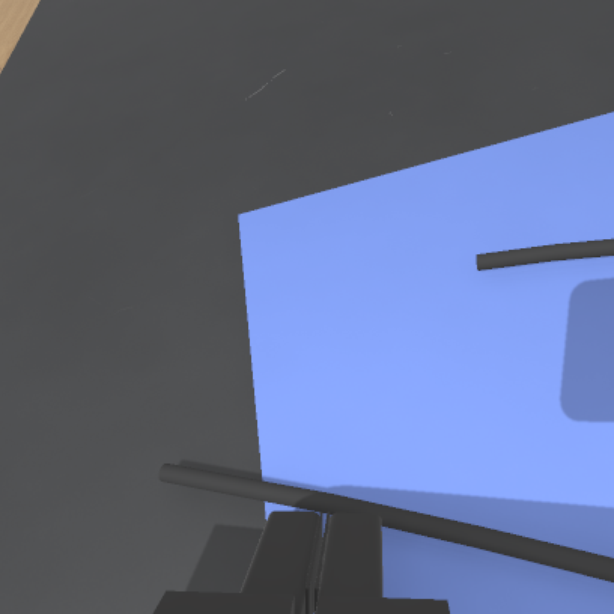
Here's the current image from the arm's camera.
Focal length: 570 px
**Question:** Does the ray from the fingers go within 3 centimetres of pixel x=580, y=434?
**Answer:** No.

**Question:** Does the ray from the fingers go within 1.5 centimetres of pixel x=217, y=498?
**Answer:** No.

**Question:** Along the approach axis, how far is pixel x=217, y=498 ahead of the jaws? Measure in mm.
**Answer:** 21 millimetres.

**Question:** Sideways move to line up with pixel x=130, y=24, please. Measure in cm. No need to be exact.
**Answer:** Left 13 centimetres.

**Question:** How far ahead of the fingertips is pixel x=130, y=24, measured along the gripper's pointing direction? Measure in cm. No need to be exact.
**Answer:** 24 centimetres.

